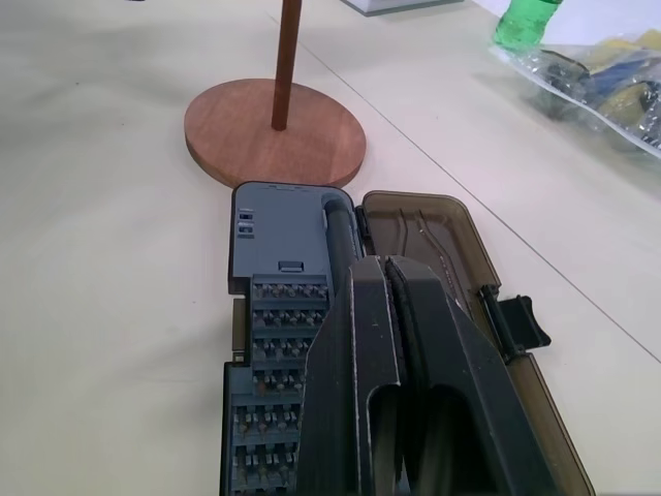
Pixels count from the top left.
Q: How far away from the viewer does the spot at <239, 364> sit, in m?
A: about 0.188 m
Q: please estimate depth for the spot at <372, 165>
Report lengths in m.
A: about 0.350 m
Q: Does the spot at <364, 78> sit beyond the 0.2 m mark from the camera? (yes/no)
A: yes
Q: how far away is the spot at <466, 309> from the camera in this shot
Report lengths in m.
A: about 0.261 m
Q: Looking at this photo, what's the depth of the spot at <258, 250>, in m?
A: about 0.235 m
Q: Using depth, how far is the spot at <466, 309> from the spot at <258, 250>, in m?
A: about 0.136 m
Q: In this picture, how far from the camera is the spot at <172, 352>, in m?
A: about 0.206 m
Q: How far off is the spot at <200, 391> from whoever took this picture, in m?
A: about 0.198 m
